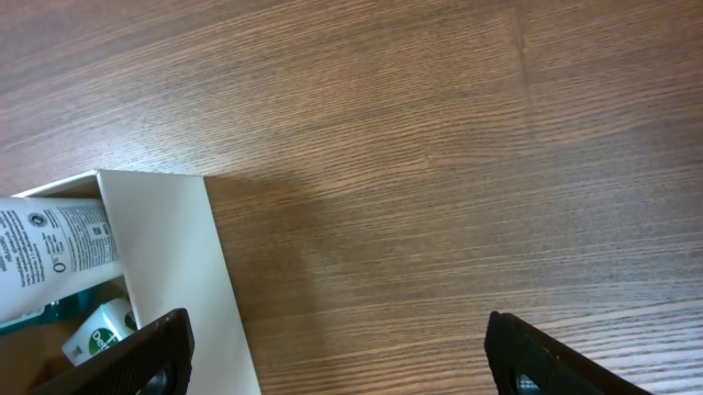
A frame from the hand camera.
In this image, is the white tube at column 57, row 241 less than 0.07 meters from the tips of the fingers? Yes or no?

no

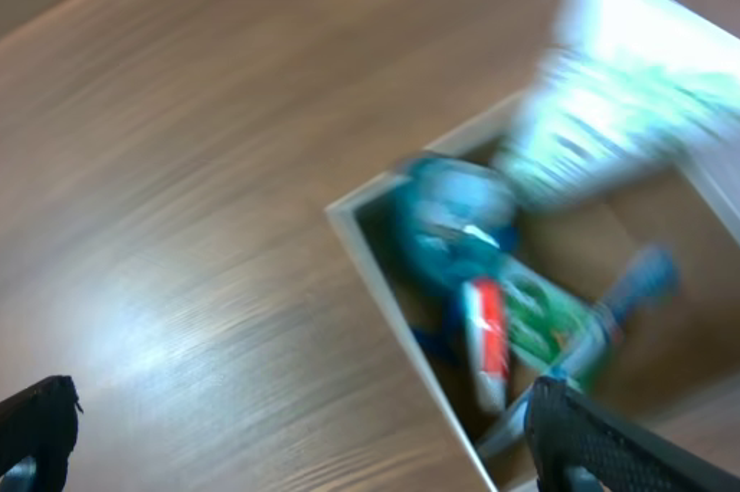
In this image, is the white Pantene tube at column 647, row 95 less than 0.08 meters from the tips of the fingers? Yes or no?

no

